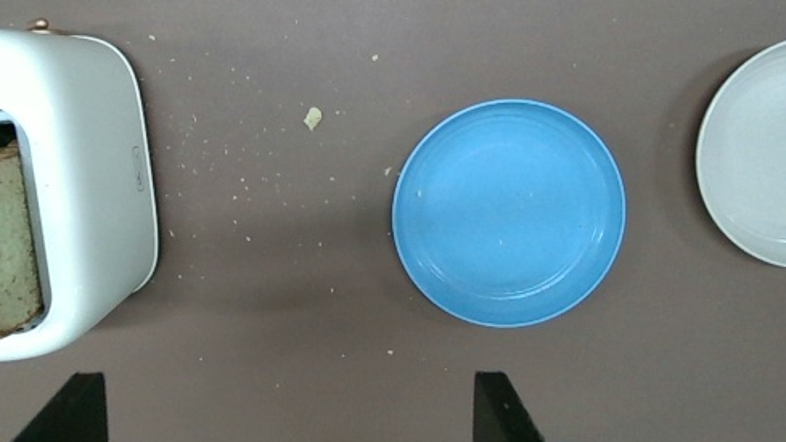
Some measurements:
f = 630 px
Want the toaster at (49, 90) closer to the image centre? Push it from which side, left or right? Left
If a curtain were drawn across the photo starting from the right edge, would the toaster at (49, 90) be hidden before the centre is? No
